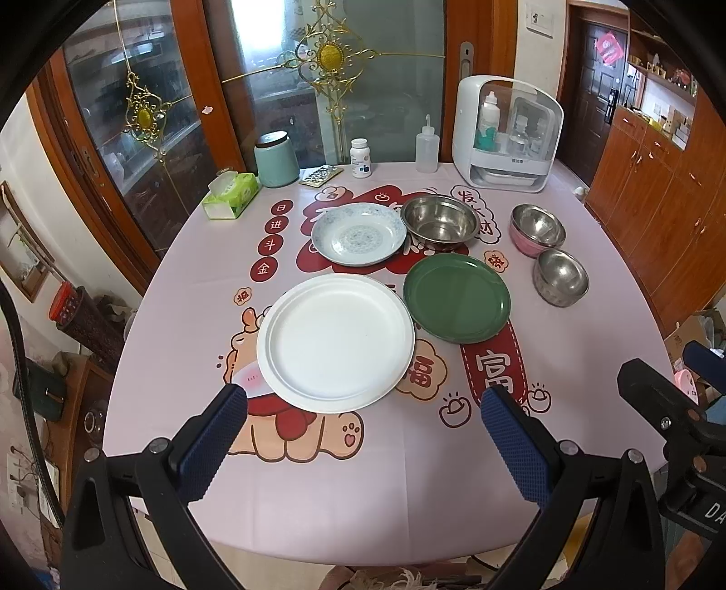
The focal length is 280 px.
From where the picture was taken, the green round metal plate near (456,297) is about 0.424 m away.
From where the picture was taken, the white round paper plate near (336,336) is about 0.411 m away.
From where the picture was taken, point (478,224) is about 0.465 m away.
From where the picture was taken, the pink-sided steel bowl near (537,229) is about 0.470 m away.
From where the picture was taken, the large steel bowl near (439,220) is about 0.532 m away.
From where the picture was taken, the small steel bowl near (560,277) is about 0.406 m away.
